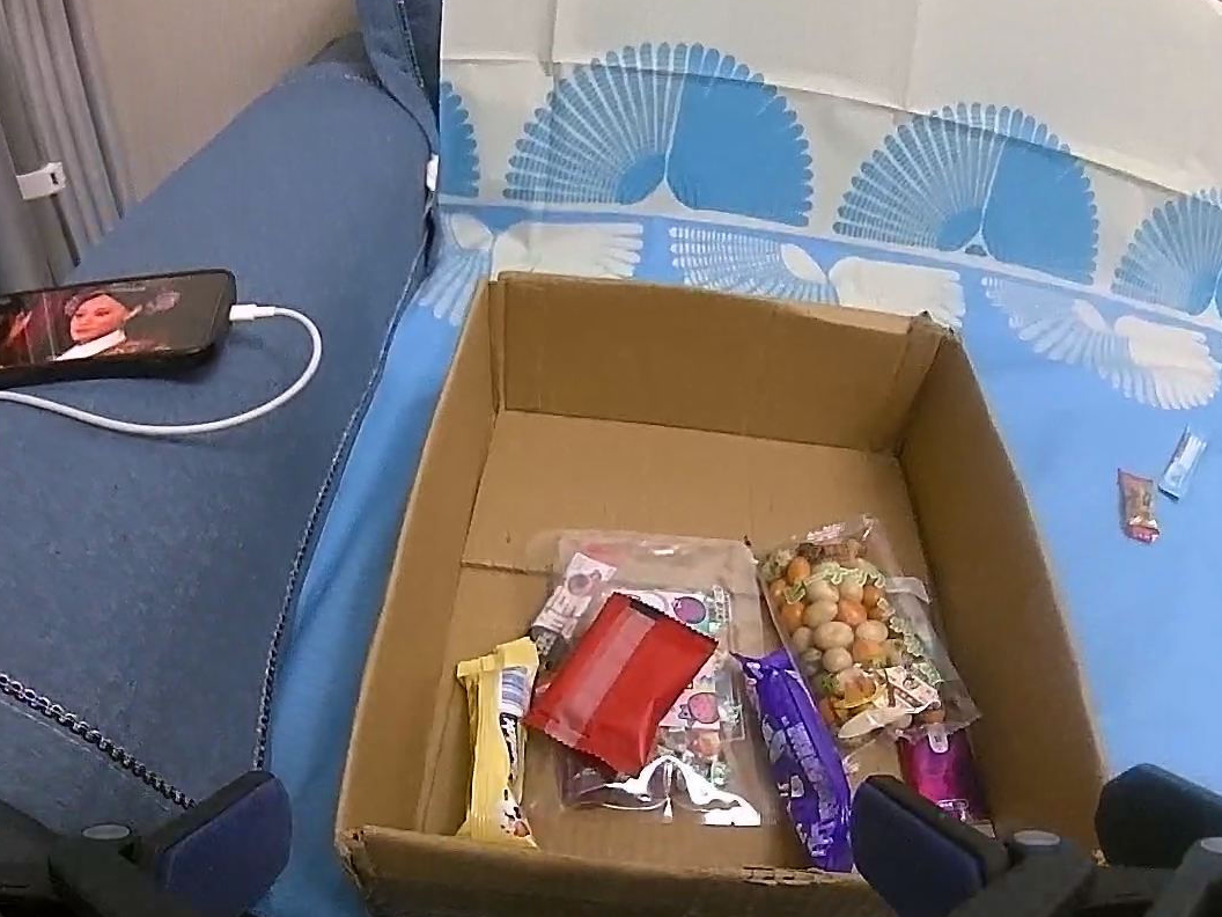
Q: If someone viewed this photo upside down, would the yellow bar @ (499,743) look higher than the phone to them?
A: yes
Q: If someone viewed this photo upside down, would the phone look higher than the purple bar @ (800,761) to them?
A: no
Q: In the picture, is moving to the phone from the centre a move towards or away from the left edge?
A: towards
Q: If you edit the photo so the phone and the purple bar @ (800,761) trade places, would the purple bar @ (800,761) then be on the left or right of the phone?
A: left
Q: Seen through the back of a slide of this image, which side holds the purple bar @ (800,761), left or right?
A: left
